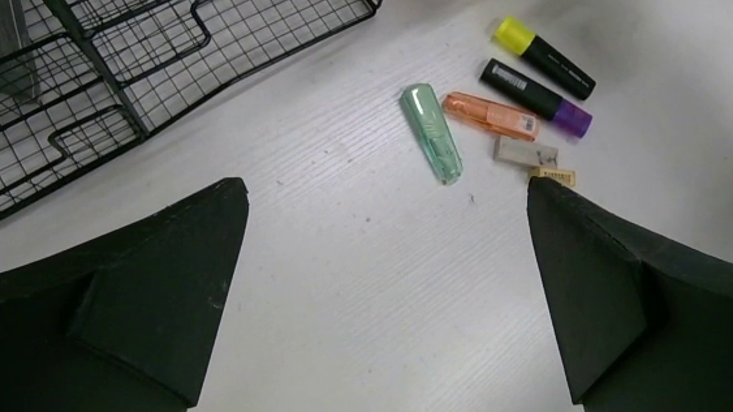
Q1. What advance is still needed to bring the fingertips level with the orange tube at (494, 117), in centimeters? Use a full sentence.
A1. The orange tube at (494, 117) lies ahead of the gripper tips, along the gripper axis, by 20.1 centimeters.

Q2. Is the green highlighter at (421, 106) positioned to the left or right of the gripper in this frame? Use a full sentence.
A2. Relative to the end effector, the green highlighter at (421, 106) falls on the right.

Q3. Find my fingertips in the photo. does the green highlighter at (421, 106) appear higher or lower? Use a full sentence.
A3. In the photo, the green highlighter at (421, 106) appears higher than the fingertips.

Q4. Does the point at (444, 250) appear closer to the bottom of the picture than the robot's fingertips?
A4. Yes.

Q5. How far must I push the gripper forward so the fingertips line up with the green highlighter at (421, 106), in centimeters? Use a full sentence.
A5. Counting only the direction the gripper points, the green highlighter at (421, 106) is ahead of the jaw tips by 20.1 centimeters.

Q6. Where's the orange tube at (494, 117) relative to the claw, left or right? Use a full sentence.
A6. The orange tube at (494, 117) is positioned to the gripper's right.

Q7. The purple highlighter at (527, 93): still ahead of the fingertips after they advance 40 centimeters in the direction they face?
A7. No

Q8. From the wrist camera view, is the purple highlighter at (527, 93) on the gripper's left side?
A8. No

